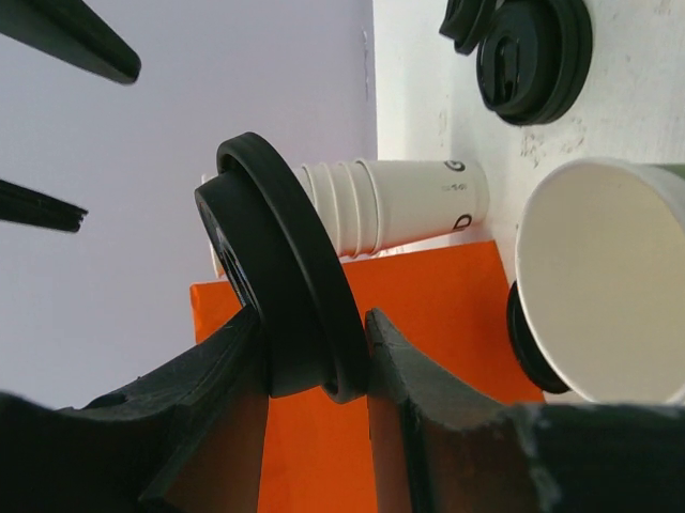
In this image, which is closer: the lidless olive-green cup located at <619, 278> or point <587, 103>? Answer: lidless olive-green cup located at <619, 278>
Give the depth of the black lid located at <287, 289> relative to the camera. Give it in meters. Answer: 0.115
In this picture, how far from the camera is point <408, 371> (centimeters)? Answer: 9.0
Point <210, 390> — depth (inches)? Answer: 3.1
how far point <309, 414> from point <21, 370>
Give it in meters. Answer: 0.558
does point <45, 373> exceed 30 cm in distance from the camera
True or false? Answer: true
